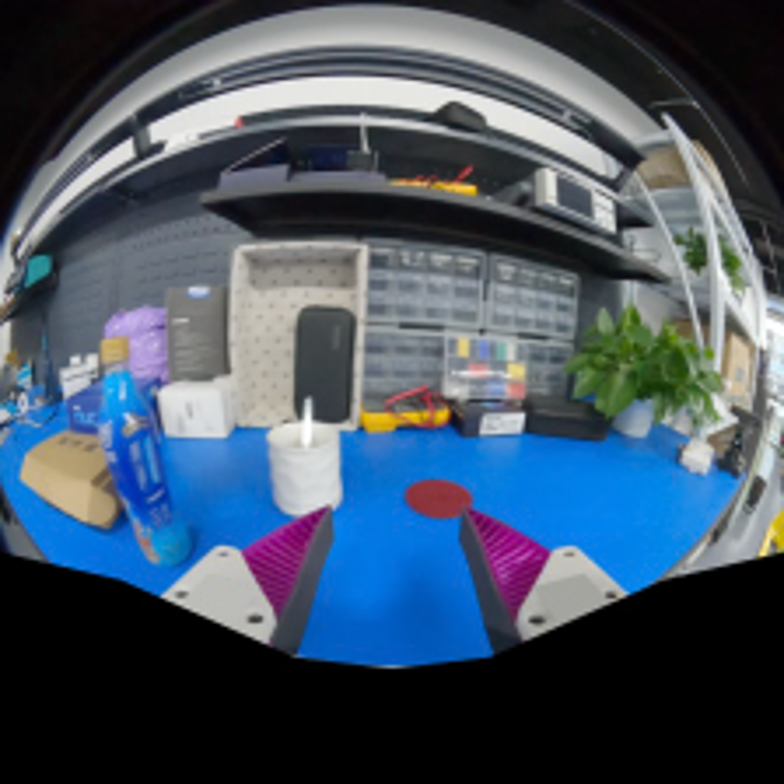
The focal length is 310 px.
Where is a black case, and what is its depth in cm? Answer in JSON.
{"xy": [323, 362], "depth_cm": 54.6}
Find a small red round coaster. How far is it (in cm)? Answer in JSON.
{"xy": [435, 498], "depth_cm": 38.0}
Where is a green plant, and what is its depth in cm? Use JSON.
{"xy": [649, 369], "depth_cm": 45.8}
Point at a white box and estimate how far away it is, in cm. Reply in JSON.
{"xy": [197, 407], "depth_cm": 47.6}
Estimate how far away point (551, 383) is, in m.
0.731
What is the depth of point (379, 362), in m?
0.665
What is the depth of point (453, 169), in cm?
69.3
